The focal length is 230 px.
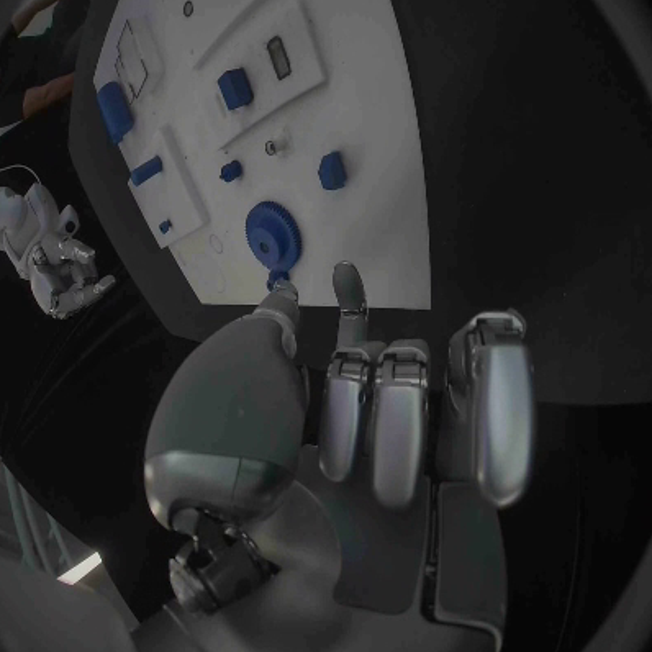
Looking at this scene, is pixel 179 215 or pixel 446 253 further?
pixel 179 215

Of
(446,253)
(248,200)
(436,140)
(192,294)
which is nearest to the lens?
(436,140)

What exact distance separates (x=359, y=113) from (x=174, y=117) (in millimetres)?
200

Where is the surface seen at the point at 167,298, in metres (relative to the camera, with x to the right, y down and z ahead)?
(-0.398, -0.053, 0.480)

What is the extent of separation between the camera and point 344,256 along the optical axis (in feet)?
0.66

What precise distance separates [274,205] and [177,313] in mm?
468

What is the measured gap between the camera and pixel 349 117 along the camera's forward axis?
0.411 ft

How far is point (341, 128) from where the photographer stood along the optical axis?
0.434 feet

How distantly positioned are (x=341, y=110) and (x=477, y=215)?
111mm

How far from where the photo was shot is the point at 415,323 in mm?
217

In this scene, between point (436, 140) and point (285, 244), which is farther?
point (285, 244)

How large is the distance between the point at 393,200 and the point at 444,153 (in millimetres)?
46

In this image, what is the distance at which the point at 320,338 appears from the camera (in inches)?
11.95

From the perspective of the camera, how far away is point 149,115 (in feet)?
0.55

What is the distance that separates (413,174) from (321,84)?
3.11 inches

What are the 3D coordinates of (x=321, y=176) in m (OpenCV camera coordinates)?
(-0.002, -0.078, 0.135)

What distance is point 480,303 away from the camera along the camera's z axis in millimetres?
170

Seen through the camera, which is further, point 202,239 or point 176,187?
point 202,239

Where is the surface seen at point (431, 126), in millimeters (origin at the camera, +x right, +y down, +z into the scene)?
(69, -101, 113)

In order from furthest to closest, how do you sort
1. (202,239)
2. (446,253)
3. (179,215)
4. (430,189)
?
(202,239) > (179,215) > (446,253) > (430,189)

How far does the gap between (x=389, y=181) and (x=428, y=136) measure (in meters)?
0.04

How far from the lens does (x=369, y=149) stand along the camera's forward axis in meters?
0.14

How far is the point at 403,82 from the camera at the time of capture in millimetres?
99
